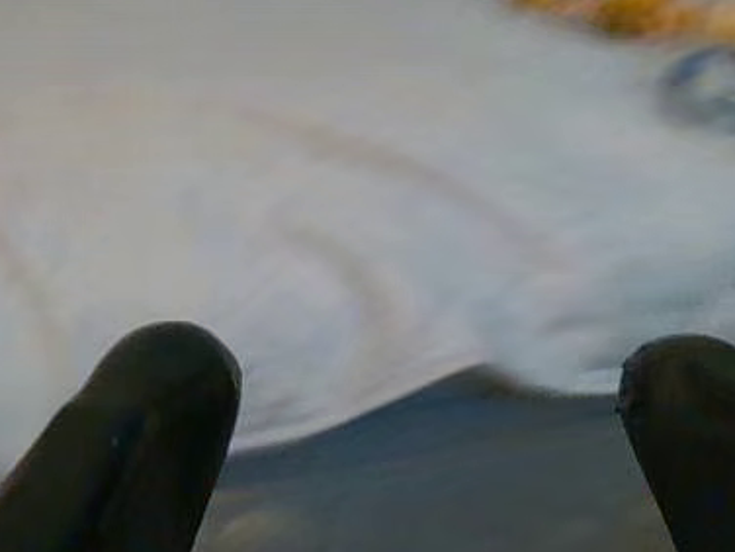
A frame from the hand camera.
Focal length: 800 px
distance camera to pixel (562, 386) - 18.7 inches
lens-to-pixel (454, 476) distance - 18.5 inches
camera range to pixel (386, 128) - 27.5 inches
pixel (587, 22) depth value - 36.2 inches
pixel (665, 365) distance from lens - 3.8 inches
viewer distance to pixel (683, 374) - 3.6 inches
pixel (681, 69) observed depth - 27.7 inches
